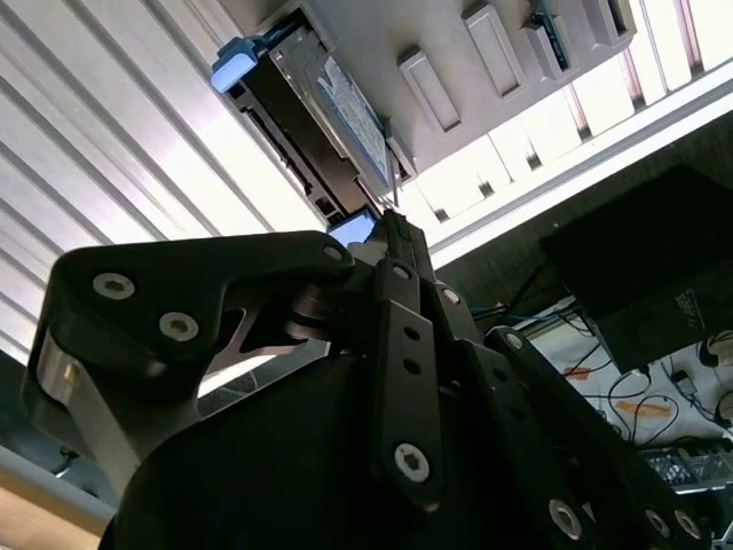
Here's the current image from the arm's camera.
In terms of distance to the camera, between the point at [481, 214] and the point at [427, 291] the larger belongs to the point at [481, 214].
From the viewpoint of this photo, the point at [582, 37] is 0.285 m away.
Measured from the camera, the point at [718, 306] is 0.990 m away.
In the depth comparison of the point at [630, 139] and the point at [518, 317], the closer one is the point at [630, 139].
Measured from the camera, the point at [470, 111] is 0.308 m away.
